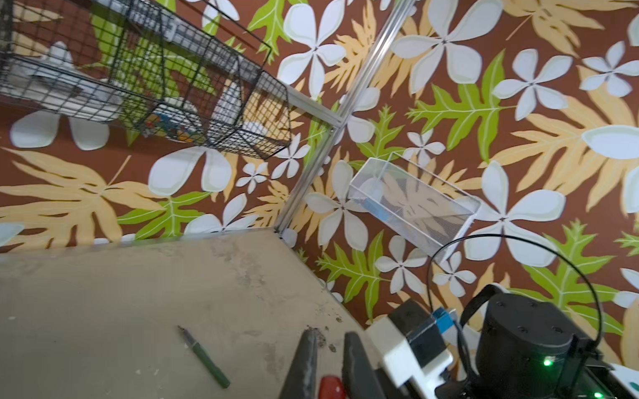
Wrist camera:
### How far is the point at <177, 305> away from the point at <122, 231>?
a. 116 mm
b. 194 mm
b. 194 mm

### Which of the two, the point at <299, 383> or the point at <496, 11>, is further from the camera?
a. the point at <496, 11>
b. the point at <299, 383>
a. the point at <496, 11>

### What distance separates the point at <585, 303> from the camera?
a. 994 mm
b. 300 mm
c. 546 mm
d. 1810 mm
c. 546 mm

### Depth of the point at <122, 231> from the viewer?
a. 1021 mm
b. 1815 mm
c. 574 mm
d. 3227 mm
c. 574 mm

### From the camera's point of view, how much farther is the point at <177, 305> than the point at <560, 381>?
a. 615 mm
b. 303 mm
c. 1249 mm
b. 303 mm

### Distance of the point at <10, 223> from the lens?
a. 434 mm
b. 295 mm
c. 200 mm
a. 434 mm

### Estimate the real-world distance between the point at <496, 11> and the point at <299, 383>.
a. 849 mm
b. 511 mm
a. 849 mm

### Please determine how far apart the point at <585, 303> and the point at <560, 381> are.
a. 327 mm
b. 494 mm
b. 494 mm

